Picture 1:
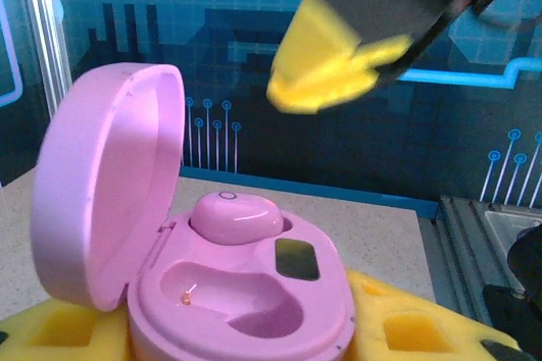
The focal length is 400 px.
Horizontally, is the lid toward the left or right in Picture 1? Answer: Left
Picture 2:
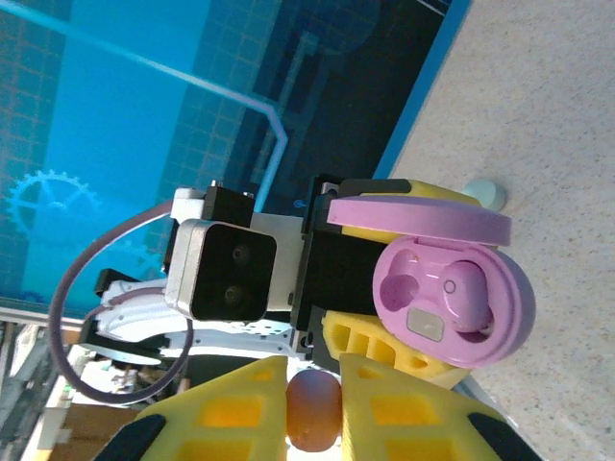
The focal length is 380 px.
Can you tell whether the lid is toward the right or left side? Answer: Right
